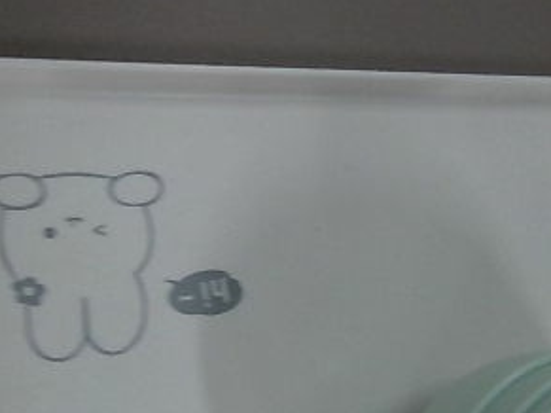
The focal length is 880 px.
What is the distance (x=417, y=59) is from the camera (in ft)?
1.17

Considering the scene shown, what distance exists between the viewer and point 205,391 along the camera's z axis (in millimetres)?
316

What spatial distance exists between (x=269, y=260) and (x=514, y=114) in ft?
0.41

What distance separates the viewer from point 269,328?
0.33 m

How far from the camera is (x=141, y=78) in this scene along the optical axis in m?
0.30

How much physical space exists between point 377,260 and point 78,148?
0.13 meters

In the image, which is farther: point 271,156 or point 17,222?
point 271,156

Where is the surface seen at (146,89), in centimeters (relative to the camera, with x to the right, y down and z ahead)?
(-4.5, -4.1, 30.4)

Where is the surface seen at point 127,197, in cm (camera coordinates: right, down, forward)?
(-5.1, -0.3, 30.2)

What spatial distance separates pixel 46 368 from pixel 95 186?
0.06m

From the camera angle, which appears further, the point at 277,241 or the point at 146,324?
the point at 277,241

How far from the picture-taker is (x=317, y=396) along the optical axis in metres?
0.34

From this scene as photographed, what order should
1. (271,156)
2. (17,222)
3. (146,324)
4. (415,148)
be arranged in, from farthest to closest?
(415,148), (271,156), (146,324), (17,222)

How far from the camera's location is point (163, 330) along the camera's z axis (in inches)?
12.14

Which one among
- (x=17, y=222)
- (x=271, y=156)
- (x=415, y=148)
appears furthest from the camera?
(x=415, y=148)

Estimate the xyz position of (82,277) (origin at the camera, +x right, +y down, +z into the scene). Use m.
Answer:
(-0.066, 0.024, 0.295)

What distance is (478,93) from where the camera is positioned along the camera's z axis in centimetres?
36.8

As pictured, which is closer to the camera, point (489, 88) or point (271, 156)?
point (271, 156)

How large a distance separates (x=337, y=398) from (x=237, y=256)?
2.73 inches

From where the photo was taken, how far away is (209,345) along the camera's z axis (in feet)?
1.04

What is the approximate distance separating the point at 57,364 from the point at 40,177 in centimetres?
6.4

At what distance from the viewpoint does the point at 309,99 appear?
334 millimetres

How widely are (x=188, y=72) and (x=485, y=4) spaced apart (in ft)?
0.45
